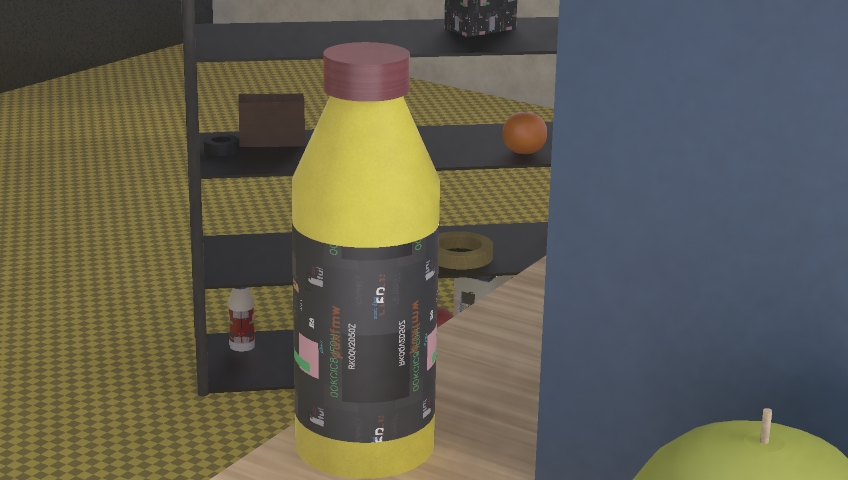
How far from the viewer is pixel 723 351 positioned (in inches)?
20.27

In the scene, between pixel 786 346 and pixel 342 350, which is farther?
pixel 342 350

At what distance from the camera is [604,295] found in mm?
529

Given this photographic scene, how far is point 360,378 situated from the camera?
1.812 feet

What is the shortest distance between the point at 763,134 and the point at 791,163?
1.3 centimetres

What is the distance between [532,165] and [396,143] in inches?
78.44

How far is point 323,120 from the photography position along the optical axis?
538 millimetres

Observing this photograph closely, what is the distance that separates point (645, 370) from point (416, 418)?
0.09m

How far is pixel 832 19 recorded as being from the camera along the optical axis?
46.3 centimetres

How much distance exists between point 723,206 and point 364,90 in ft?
0.41

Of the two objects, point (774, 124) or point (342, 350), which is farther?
point (342, 350)

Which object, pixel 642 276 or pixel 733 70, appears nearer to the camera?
pixel 733 70

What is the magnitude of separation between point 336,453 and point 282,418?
76.89 inches

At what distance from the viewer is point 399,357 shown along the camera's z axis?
0.55m

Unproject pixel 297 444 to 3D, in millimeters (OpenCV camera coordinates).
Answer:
(-48, 77, 583)

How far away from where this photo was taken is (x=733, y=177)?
49.3cm

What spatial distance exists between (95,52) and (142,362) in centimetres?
194.2

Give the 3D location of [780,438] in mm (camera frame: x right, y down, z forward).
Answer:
(103, 57, 448)

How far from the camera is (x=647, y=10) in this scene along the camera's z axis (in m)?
0.49

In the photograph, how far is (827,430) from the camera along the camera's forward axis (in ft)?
1.66

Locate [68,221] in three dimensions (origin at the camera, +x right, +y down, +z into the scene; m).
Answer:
(-0.756, -0.039, 3.293)
